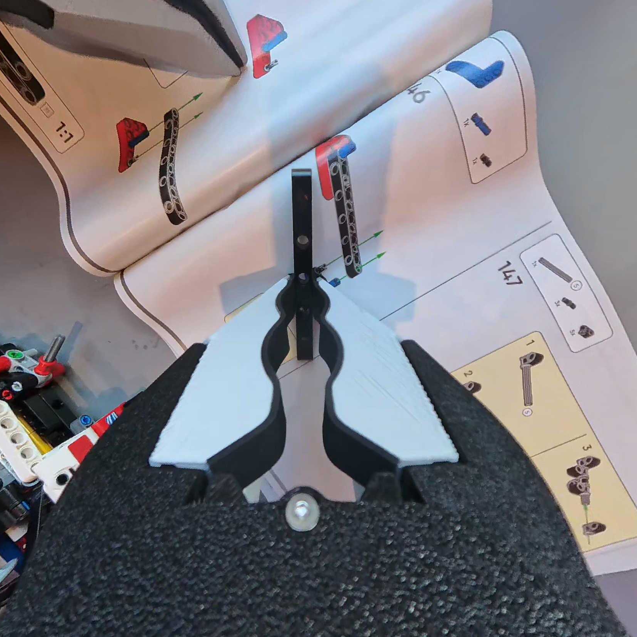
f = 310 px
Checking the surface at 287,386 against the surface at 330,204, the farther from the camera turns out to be the surface at 287,386.
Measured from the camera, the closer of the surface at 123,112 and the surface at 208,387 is the surface at 208,387.
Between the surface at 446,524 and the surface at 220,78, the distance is 173 mm.
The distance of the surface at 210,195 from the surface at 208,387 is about 86 mm.
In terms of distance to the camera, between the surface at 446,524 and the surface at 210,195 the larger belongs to the surface at 210,195.
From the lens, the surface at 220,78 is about 132 mm away.
